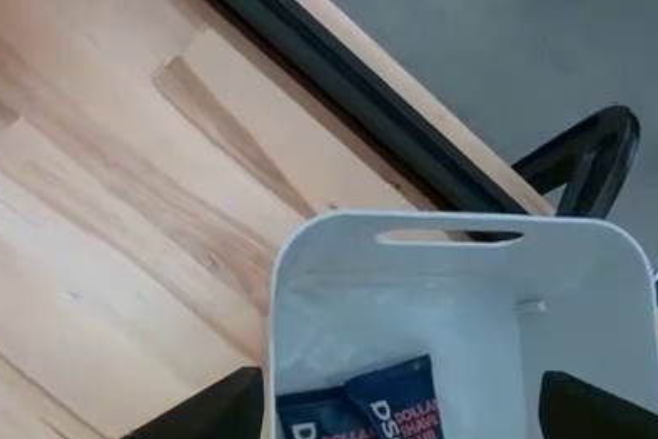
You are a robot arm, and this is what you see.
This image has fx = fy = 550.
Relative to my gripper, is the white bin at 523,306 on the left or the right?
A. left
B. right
B. right
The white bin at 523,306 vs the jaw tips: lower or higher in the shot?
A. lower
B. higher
B. higher
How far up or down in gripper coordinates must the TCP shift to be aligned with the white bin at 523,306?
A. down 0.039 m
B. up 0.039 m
A. down 0.039 m
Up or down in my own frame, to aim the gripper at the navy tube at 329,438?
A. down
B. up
A. down
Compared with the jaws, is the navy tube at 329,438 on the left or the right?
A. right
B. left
B. left
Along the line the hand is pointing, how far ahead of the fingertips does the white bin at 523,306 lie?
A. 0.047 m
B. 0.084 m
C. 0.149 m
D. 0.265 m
C. 0.149 m
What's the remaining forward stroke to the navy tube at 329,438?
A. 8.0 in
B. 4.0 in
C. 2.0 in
B. 4.0 in
